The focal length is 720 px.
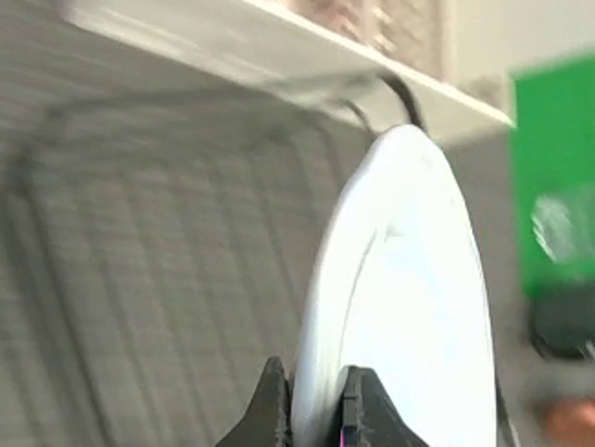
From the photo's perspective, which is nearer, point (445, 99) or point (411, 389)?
point (411, 389)

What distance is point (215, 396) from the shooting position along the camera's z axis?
17.47 inches

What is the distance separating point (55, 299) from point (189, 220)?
10.0 cm

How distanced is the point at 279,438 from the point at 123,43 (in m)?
0.389

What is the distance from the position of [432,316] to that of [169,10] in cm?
27.4

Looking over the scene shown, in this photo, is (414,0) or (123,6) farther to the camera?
(414,0)

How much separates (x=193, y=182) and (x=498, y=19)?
273mm

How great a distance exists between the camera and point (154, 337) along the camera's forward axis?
42.4cm

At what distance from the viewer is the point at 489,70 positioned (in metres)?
0.562

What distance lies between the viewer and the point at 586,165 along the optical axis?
828mm

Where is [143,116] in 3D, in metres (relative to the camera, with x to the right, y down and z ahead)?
(-0.092, -0.064, 0.450)

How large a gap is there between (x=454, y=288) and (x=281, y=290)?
292 mm

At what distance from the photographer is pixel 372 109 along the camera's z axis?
0.540m

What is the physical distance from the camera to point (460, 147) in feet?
2.198

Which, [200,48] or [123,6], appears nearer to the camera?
[123,6]

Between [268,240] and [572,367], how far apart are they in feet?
1.383

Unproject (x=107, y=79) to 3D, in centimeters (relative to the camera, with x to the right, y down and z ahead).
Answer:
(-11.1, -8.3, 43.7)

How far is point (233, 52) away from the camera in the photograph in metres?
0.458

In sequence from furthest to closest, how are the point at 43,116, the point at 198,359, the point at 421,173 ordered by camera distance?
the point at 198,359 > the point at 43,116 > the point at 421,173

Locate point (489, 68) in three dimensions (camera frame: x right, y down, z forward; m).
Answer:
(0.150, -0.119, 0.562)

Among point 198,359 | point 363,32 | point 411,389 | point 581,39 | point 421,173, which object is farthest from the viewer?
point 581,39

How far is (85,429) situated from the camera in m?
0.386

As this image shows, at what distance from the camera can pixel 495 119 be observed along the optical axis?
554 mm
